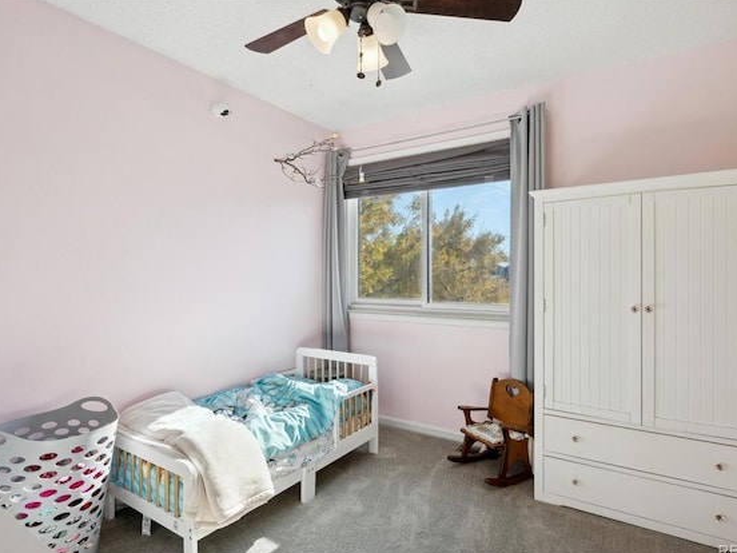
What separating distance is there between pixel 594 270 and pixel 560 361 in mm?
537

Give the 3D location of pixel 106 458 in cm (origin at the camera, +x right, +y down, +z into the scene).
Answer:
(-113, 79, 176)

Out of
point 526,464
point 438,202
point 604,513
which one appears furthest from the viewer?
point 438,202

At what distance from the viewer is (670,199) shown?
1937mm

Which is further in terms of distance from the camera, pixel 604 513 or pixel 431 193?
pixel 431 193

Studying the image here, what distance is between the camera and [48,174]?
197 centimetres

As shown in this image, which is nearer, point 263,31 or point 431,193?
point 263,31

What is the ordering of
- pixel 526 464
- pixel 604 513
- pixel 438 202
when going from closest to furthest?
pixel 604 513, pixel 526 464, pixel 438 202

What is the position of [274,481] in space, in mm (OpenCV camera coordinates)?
(-487, 1066, 2095)

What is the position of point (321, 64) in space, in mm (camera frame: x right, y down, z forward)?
(-290, -1305, 2487)

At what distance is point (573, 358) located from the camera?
219 cm

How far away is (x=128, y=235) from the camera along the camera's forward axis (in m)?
2.26

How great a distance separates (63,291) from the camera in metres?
2.01

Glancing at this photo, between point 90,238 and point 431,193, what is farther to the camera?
point 431,193

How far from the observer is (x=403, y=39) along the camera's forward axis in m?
2.22

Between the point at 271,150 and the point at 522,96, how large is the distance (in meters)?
1.86

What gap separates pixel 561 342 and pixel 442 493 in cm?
112

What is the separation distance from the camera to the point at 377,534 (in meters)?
2.00

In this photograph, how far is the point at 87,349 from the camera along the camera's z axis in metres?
2.09

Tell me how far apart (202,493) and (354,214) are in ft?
8.42

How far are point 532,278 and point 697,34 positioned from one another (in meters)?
1.57

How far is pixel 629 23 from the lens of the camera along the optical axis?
2031 millimetres

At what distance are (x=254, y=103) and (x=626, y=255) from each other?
2.61 metres
